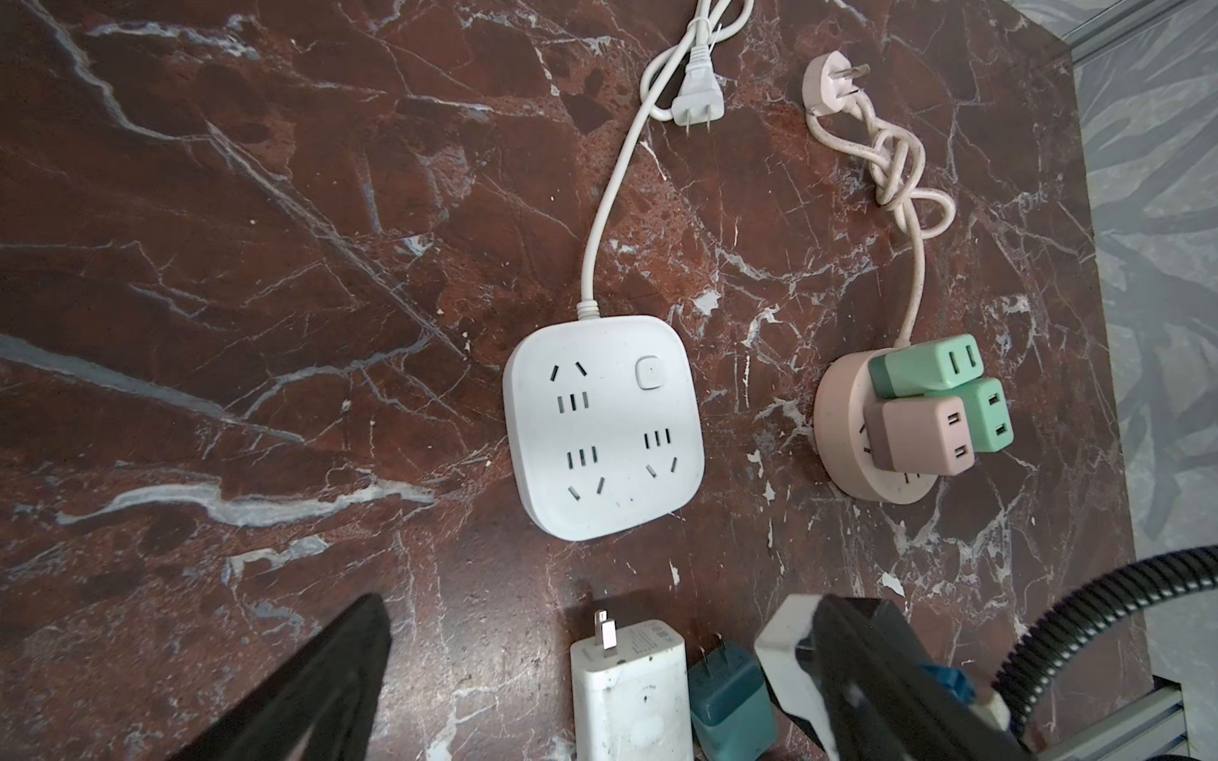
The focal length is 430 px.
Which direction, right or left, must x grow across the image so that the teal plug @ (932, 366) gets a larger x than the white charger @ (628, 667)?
Right.

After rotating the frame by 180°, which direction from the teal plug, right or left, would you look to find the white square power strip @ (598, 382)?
Right.

